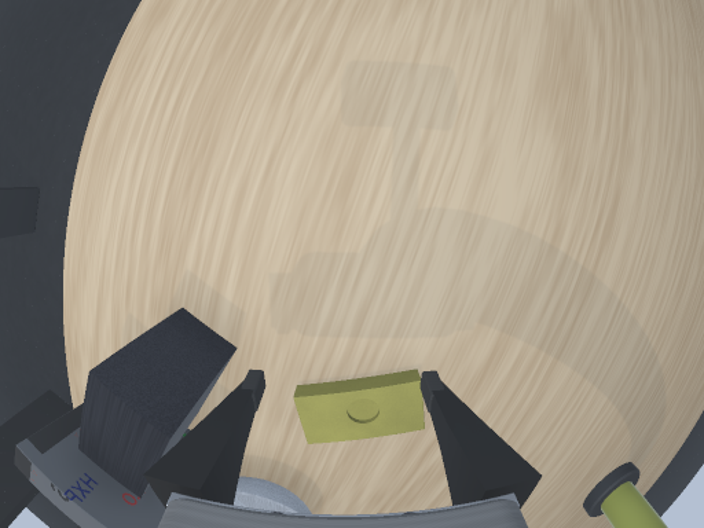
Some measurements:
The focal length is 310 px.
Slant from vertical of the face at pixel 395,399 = 90°
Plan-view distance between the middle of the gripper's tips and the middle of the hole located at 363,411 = 4 centimetres
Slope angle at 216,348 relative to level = 90°
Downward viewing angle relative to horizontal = 79°
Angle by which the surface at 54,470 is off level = 76°
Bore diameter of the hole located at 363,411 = 2 centimetres
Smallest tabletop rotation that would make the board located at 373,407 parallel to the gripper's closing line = 10°
